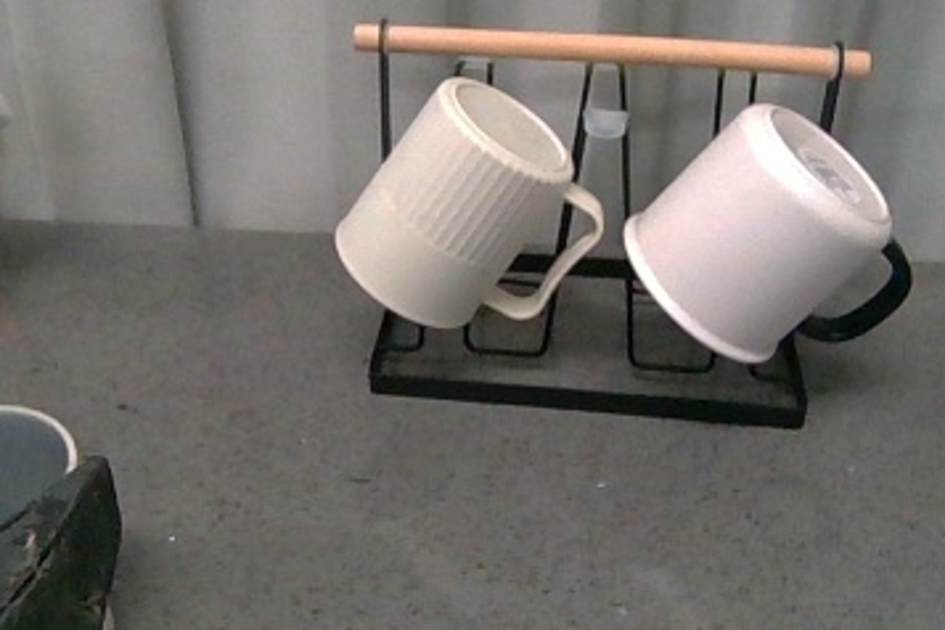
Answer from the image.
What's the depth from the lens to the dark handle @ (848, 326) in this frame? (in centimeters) 50.8 centimeters, roughly.
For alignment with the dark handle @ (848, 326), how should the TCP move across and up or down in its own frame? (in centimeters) Move 18.5 centimeters right and 21.7 centimeters down.
